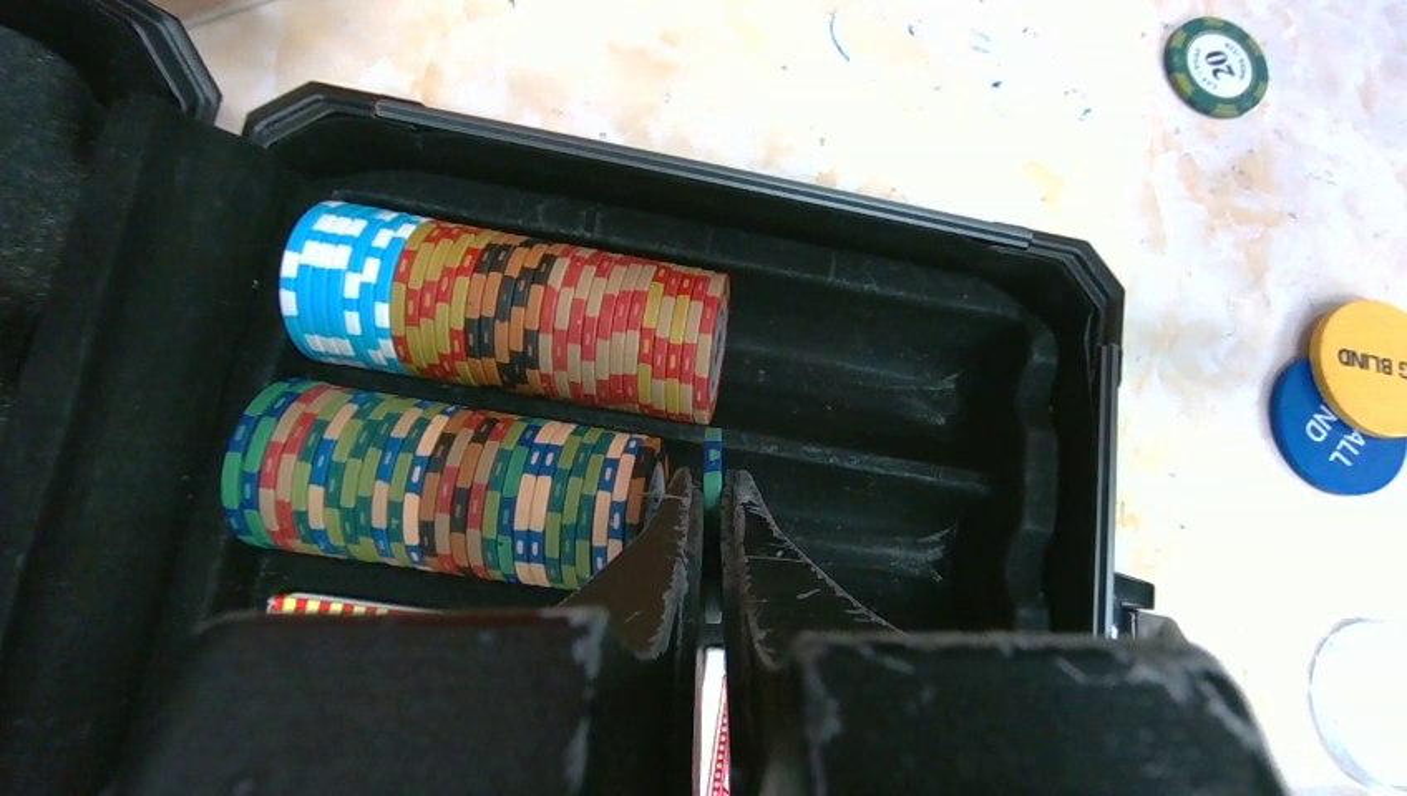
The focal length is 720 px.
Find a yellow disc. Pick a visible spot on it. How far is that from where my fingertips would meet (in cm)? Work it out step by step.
Where the fingertips would meet: at (715, 491), depth ≈ 14.9 cm
Yellow disc: at (1361, 332), depth ≈ 24.1 cm
Forward = object depth - fingertip depth = 24.1 - 14.9 = 9.2 cm
Right of the fingertips ≈ 22.0 cm
Down from the fingertips ≈ -4.2 cm
Distance = √(forward² + right² + down²) = √(9.2² + 22.0² + (-4.2)²) = 24.2 cm
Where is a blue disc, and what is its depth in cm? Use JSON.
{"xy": [1346, 460], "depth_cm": 23.6}
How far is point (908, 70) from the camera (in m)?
0.245
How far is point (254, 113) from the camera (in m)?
0.160
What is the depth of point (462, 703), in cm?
3.1
